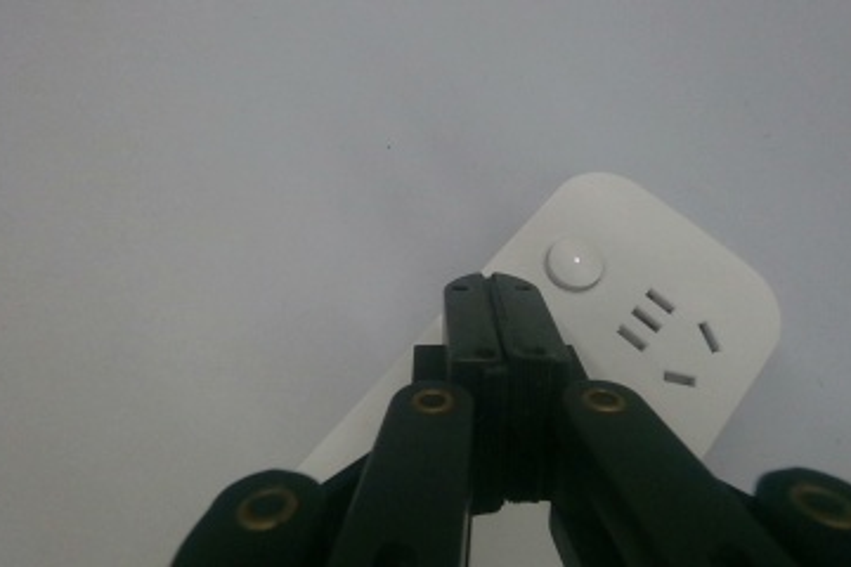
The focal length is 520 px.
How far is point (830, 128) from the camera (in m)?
0.191
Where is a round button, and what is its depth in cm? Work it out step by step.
Location: (573, 263)
Edge pixels: (547, 263), (601, 263)
Size in pixels = 601 − 547 = 54 px
Physical size ≈ 1.4 cm
Depth = focal length × physical size / size in pixels = 520 × 1.4 / 54 = 13.5 cm
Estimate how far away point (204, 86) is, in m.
0.186
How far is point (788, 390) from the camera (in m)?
0.155
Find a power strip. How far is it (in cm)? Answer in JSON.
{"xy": [663, 308], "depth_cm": 12.8}
